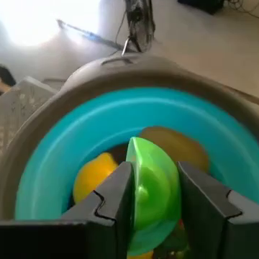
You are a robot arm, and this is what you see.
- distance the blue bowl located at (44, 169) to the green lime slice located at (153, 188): 121 mm
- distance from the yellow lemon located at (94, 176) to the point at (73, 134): 42 mm
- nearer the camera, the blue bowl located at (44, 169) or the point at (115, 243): the point at (115, 243)
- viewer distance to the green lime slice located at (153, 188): 86 mm
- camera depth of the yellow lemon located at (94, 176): 188 mm
